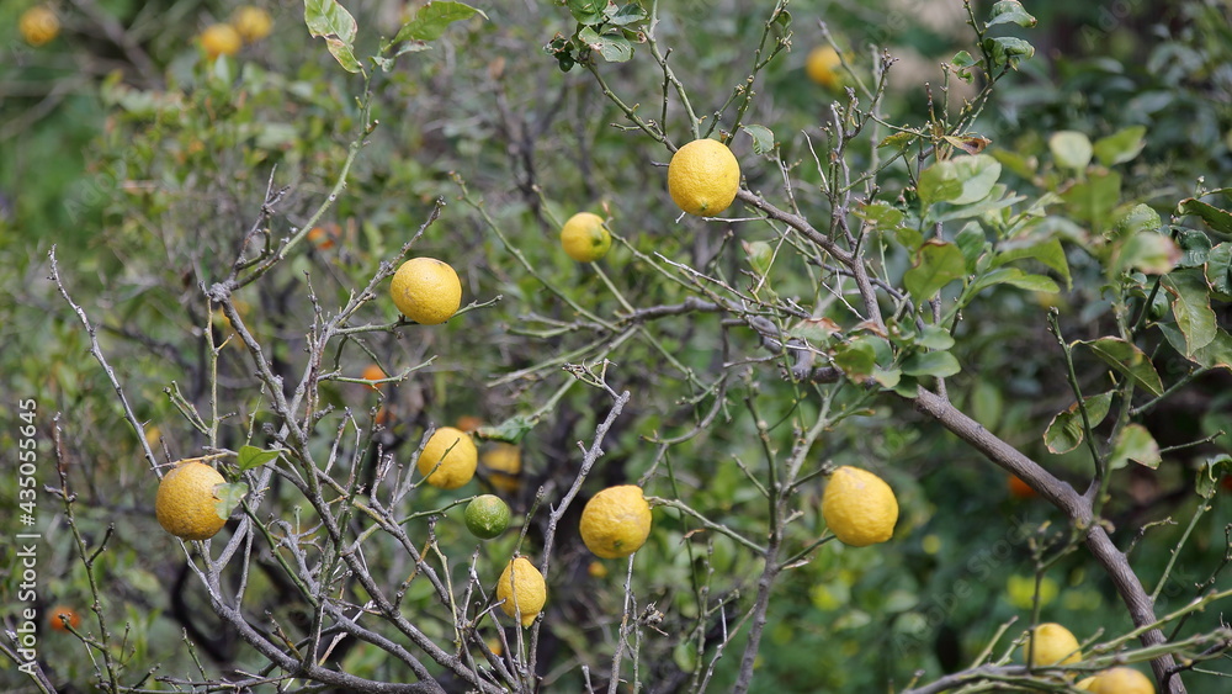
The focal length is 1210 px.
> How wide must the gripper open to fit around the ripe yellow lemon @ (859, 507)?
I'd estimate 6.1 cm.
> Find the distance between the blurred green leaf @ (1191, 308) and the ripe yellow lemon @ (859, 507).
About 36.4 cm apart.
